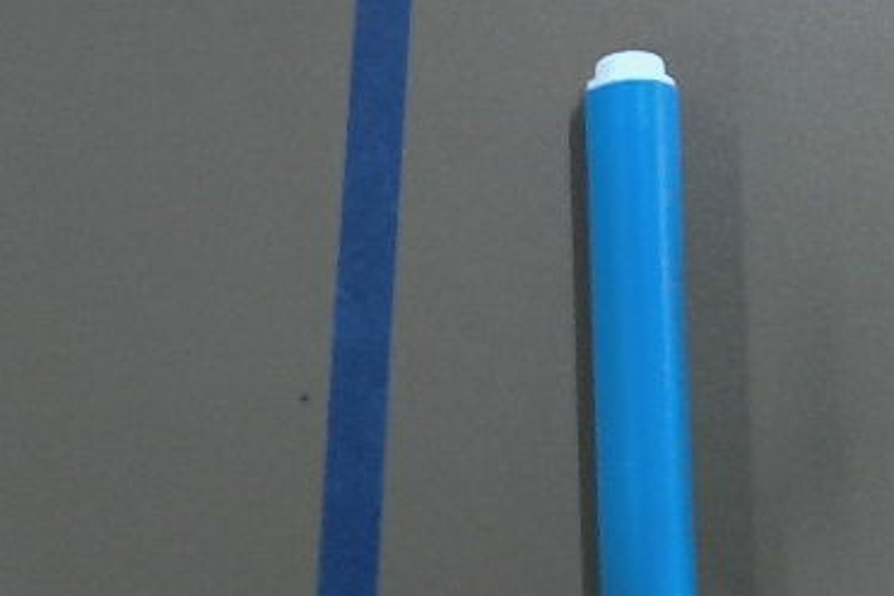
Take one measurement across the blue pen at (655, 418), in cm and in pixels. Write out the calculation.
Real size ≈ 1.5 cm
Edge pixels: (595, 420), (689, 417)
Size in the image = √((689 − 595)² + (420 − 417)²) = 94 px
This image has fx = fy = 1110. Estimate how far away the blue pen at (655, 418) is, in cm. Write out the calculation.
Distance from the camera = focal length × real size ÷ size in the image = 1110 × 1.5 ÷ 94 = 17.7 cm
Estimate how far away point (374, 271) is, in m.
0.194
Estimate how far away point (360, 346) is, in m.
0.192
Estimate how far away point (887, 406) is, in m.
0.190
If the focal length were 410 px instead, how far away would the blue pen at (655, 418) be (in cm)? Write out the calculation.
Distance from the camera = focal length × real size ÷ size in the image = 410 × 1.5 ÷ 94 = 6.5 cm
